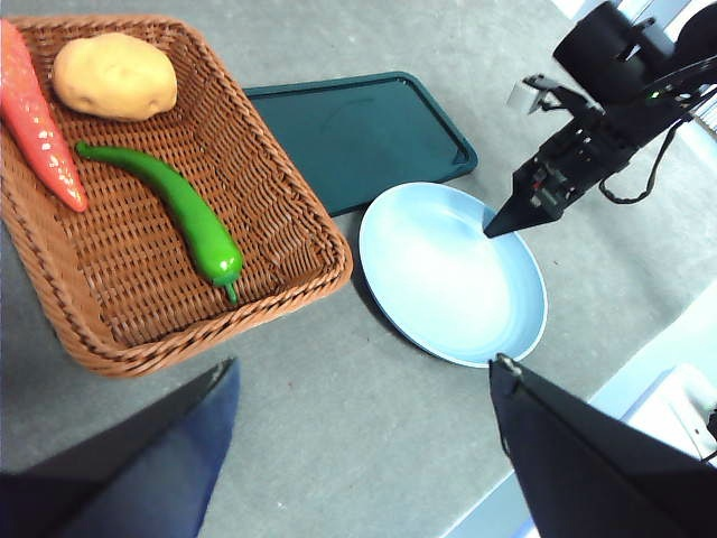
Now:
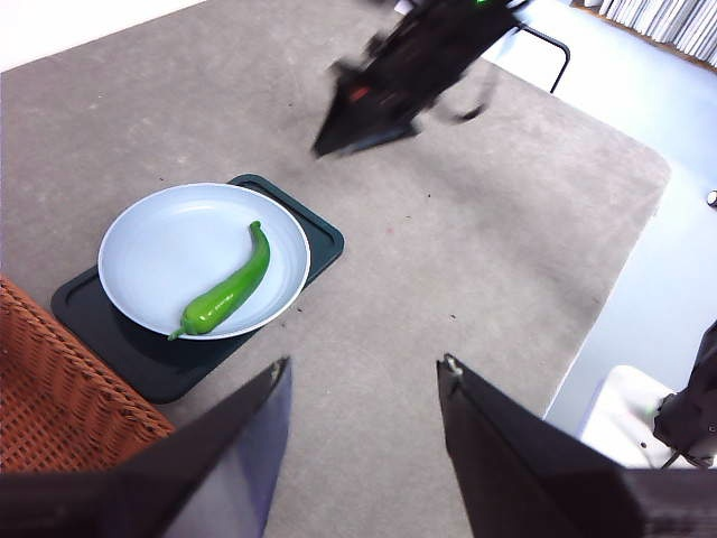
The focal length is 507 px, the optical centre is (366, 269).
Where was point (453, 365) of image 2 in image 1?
on the gripper
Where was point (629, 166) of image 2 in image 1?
out of view
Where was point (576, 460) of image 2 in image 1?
on the gripper
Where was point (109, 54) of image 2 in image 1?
out of view
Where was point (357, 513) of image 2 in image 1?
[447, 374]
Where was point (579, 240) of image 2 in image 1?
[674, 250]
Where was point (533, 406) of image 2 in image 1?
[610, 360]
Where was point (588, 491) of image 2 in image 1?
on the gripper
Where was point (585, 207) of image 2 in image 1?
[683, 227]
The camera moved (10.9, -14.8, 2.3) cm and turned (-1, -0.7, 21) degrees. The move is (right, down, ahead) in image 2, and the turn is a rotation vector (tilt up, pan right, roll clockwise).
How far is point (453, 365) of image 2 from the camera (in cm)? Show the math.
In image 1: it moves with the camera, so can't triangulate
Depth ≈ 12.2 cm
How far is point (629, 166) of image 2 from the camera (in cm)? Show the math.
In image 1: out of view, so can't triangulate
Depth ≈ 77.4 cm
